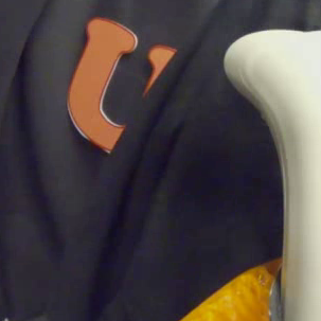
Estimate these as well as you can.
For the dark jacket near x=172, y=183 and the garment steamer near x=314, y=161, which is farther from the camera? Probably the dark jacket.
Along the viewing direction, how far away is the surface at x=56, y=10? 0.827 m.
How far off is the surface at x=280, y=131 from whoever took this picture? Looks like 0.120 m.
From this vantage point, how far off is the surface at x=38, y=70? That's 0.866 m.
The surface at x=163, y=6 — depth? 0.727 m or so.
